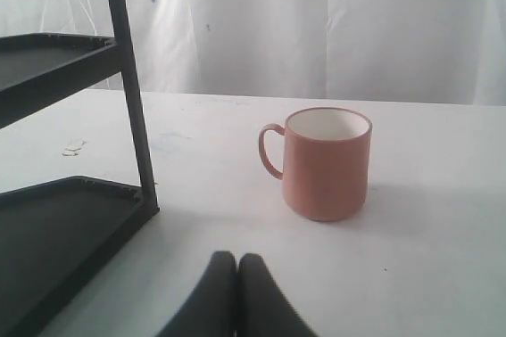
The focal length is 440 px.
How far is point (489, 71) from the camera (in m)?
0.72
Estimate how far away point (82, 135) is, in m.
0.65
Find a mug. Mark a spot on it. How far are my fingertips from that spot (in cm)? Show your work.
Where the fingertips would meet: pixel (234, 285), depth ≈ 12.0 cm
Mug: pixel (327, 165), depth ≈ 39.9 cm
Ahead = object depth - fingertip depth = 39.9 - 12.0 = 27.9 cm
Right of the fingertips ≈ 8.3 cm
Down from the fingertips ≈ -3.5 cm
Total distance = √(ahead² + right² + down²) = √(27.9² + 8.3² + (-3.5)²) = 29.3 cm
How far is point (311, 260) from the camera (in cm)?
38.7
